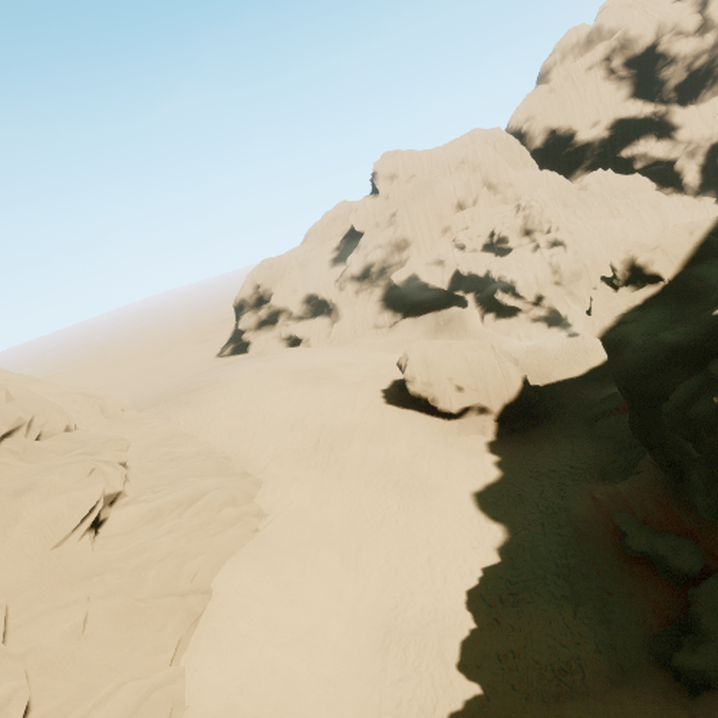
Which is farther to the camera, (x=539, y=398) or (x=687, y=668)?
(x=539, y=398)

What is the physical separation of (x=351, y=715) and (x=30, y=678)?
911 cm

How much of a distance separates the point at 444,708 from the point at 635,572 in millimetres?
8881

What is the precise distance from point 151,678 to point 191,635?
3335 millimetres

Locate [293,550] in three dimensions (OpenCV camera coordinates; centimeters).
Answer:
(-287, 843, 2013)

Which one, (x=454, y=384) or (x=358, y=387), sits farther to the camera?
(x=358, y=387)

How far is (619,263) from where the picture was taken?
28504 mm

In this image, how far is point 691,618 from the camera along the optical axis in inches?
562

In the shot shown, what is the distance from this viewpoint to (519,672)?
1527cm

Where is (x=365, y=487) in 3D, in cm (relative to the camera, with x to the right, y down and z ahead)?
(36, 723, 2577)

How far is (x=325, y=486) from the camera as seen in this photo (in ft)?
85.4

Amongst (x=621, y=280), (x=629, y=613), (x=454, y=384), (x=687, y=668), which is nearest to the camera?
(x=687, y=668)

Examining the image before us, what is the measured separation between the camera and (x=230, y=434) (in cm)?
3324

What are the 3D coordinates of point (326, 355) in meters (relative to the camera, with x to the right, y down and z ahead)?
(-4.04, -0.41, 57.37)

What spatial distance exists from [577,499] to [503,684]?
34.5 feet

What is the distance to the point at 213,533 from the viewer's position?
18761 millimetres

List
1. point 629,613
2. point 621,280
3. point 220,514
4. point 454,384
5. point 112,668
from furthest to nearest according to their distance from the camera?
point 454,384
point 621,280
point 220,514
point 629,613
point 112,668

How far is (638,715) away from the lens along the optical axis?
12755 mm

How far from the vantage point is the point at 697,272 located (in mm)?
22689

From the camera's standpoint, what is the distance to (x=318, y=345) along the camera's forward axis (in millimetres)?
73200

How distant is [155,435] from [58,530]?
17.1m

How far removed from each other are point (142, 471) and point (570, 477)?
22445 millimetres

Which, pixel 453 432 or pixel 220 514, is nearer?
pixel 220 514
